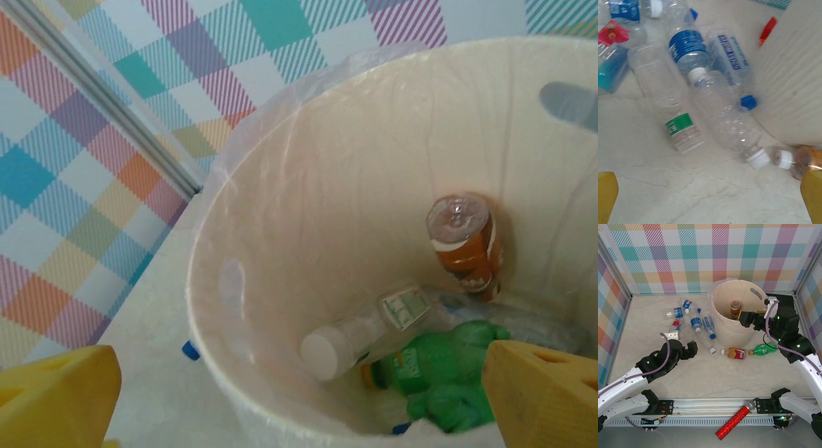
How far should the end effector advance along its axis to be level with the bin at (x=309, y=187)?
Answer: About 24 cm along the axis.
